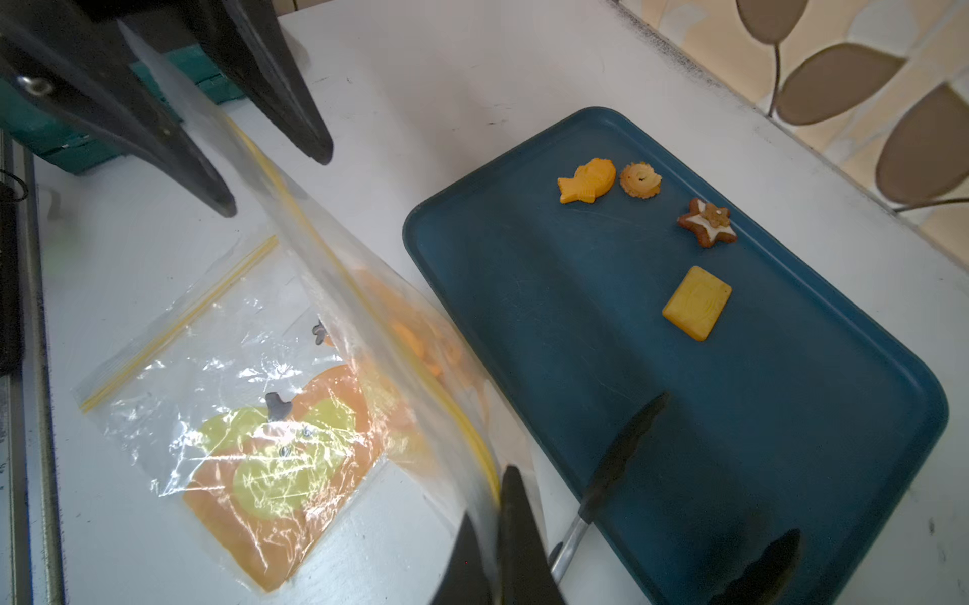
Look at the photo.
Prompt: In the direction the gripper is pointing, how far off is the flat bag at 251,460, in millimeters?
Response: 101 millimeters from the fingertips.

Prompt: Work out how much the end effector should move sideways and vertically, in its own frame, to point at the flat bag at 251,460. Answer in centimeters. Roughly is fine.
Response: Move 17 centimeters to the left and 11 centimeters down.

